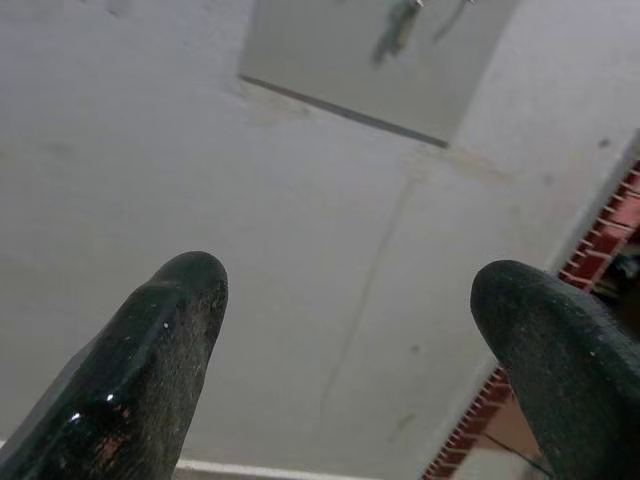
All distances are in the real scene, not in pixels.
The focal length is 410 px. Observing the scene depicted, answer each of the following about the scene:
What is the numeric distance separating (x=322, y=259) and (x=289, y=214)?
94mm

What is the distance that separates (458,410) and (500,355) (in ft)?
2.78

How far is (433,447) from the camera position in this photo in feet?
2.91

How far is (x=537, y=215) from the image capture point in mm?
636

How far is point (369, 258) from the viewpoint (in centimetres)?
64.5

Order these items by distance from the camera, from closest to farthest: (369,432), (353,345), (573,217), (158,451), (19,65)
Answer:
(158,451) < (19,65) < (573,217) < (353,345) < (369,432)

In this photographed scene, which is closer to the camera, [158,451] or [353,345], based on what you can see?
[158,451]

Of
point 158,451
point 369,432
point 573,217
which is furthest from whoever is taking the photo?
point 369,432

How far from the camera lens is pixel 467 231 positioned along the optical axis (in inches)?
25.10

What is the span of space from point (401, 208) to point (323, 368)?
0.34m

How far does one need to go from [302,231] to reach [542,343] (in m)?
0.54

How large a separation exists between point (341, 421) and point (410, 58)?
68.6 cm

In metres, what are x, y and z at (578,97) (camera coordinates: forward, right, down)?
(0.554, 0.349, -0.194)

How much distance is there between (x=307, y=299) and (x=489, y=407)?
448mm

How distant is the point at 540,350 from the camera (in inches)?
3.02

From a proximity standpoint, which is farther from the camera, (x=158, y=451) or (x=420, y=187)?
(x=420, y=187)

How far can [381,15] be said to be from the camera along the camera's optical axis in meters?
0.47

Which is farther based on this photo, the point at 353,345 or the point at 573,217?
the point at 353,345

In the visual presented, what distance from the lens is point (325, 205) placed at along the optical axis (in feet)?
1.95

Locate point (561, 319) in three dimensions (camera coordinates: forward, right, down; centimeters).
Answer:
(7.2, 4.2, 1.4)

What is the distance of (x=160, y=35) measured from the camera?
47.3 centimetres

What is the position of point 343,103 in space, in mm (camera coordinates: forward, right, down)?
(521, 24, -174)

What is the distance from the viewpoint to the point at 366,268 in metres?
0.65
